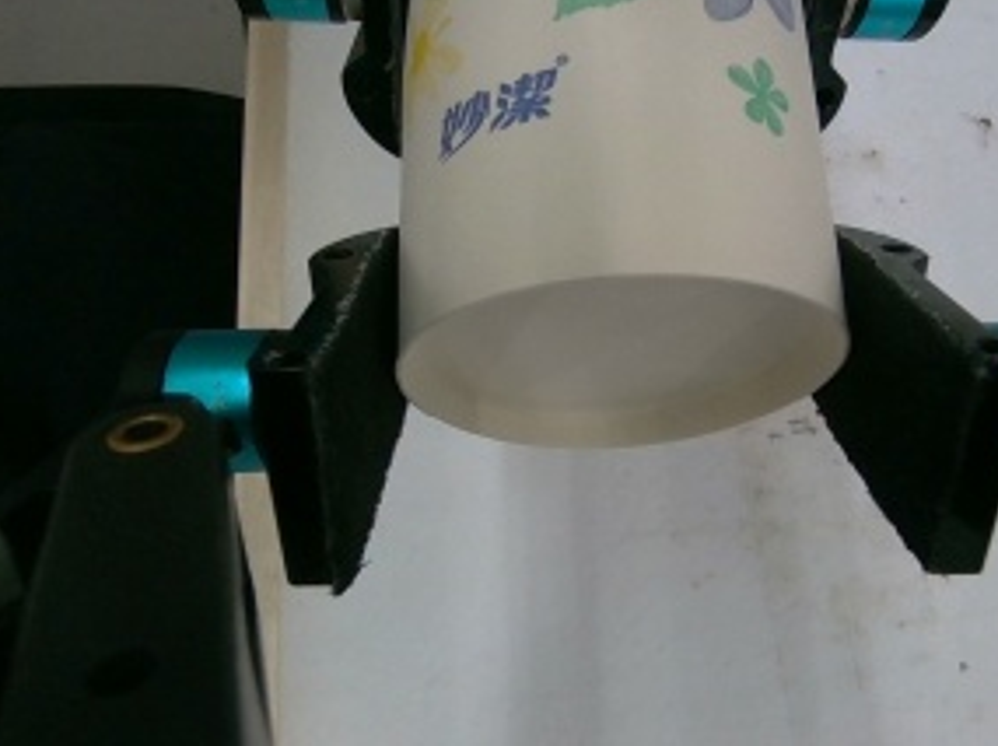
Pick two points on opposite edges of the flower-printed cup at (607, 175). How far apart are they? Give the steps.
Real size ≈ 4.6 cm
Edge pixels: (407, 175), (821, 175)
Size in pixels = 821 − 407 = 414 px
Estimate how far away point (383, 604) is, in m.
0.218
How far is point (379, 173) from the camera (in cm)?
26.3
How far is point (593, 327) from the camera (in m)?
0.080
